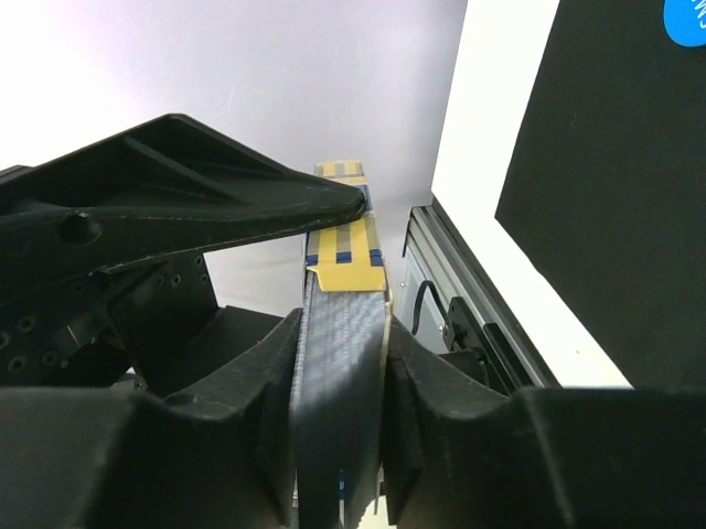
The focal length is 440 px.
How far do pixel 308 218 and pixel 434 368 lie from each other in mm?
62

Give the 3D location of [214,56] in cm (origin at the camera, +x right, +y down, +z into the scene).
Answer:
(-15.6, -23.6, 49.3)

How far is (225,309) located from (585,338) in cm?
24.7

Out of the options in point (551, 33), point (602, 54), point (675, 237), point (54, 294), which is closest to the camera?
point (54, 294)

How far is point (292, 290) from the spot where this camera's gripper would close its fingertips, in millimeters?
568

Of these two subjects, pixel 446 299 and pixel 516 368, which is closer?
pixel 516 368

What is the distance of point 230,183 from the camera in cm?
14.6

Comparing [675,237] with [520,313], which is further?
[520,313]

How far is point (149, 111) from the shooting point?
1.684 feet

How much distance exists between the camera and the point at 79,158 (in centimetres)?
12.9

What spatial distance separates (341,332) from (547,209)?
0.970ft

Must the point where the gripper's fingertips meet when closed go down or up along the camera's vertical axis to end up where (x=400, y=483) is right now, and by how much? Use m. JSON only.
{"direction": "down", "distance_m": 0.021}

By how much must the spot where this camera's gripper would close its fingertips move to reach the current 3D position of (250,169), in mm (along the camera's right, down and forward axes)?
(-32, -52, 4)

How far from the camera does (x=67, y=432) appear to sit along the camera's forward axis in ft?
0.10

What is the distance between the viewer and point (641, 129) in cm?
24.9

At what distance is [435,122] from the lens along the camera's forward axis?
58.1cm

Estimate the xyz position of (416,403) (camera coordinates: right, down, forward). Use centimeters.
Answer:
(1.0, 2.2, 6.9)

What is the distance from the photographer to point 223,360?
18.1 cm

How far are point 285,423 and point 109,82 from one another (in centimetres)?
53.4

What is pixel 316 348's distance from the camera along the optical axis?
0.299 ft

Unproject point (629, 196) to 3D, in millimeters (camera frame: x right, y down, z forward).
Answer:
(168, -40, 260)

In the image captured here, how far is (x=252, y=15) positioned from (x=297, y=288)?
1.282ft

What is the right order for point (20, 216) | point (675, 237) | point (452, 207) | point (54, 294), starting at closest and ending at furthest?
point (20, 216) < point (54, 294) < point (675, 237) < point (452, 207)

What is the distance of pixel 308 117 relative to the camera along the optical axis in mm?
552

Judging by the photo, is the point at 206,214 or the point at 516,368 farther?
the point at 516,368

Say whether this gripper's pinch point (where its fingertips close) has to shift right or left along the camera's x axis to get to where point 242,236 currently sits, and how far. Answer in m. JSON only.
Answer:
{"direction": "left", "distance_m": 0.029}

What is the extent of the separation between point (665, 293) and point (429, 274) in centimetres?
36.5
